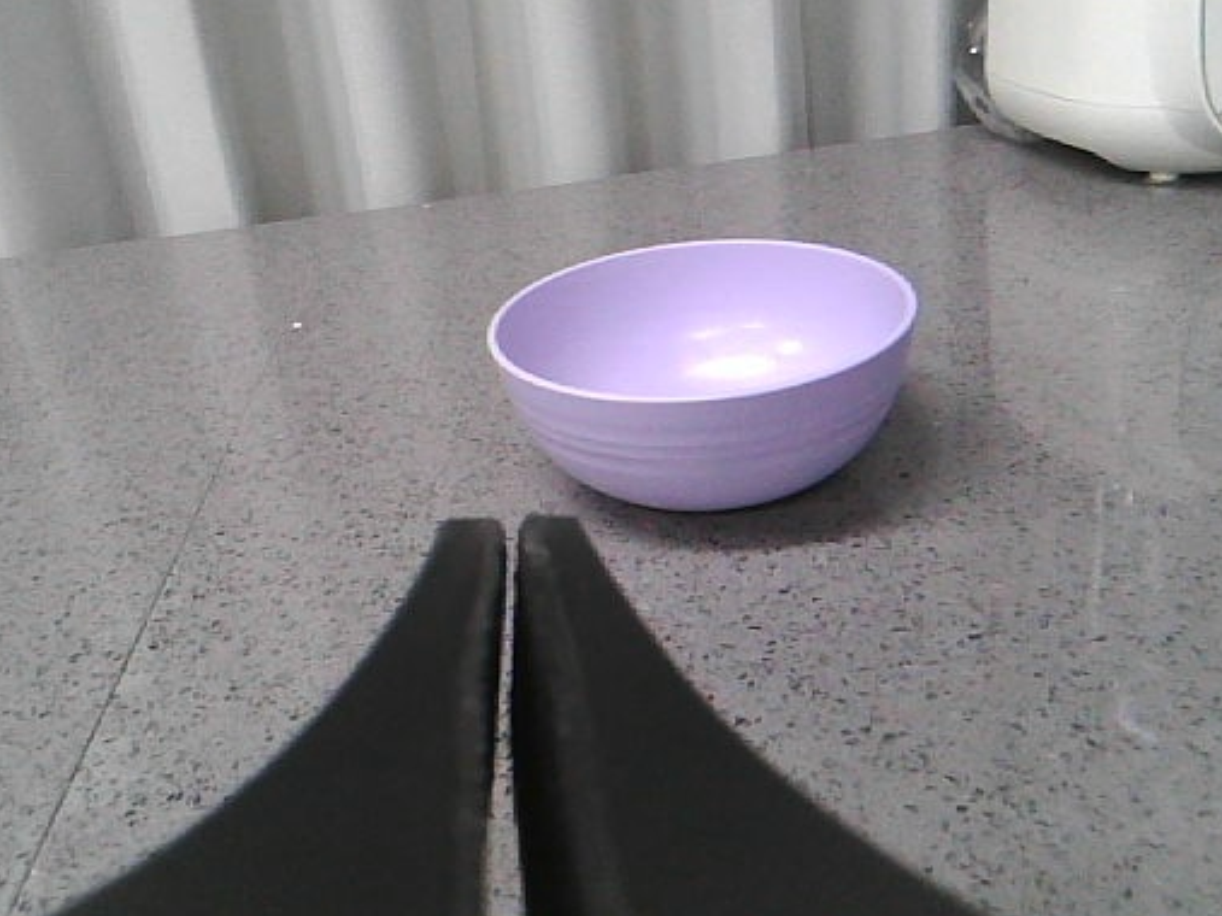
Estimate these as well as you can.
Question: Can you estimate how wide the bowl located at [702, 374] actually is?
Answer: 117 mm

